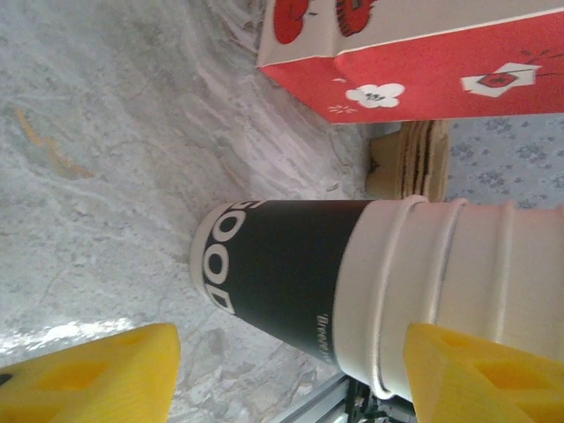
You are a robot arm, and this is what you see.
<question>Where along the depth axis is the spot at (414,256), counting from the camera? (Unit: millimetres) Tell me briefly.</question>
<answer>The depth of the spot at (414,256) is 116 millimetres.</answer>
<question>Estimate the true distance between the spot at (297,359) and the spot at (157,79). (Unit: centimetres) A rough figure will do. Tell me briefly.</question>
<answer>The distance separating the spot at (297,359) and the spot at (157,79) is roughly 25 centimetres.</answer>
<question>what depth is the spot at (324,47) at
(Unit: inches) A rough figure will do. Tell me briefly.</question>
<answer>Relative to the camera, the spot at (324,47) sits at a depth of 7 inches.</answer>
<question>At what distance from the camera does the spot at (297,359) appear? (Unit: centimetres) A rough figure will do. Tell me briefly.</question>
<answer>The camera is separated from the spot at (297,359) by 30 centimetres.</answer>
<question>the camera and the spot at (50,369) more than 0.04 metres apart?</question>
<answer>yes</answer>
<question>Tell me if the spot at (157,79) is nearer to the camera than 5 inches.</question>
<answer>no</answer>
